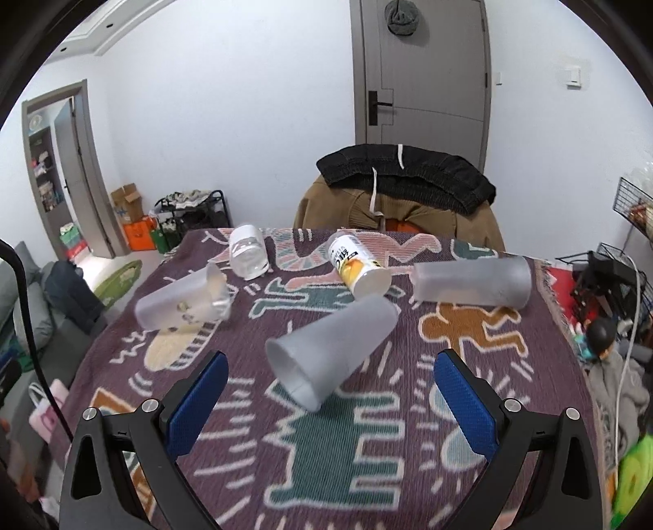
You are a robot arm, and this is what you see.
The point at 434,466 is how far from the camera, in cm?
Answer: 18.2 centimetres
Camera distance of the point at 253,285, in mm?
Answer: 417 millimetres
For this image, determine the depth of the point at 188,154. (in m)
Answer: 1.584 metres
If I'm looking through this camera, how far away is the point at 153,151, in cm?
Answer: 156.0 centimetres
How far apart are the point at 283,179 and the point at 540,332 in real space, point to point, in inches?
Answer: 68.0 inches
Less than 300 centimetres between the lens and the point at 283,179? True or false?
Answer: true
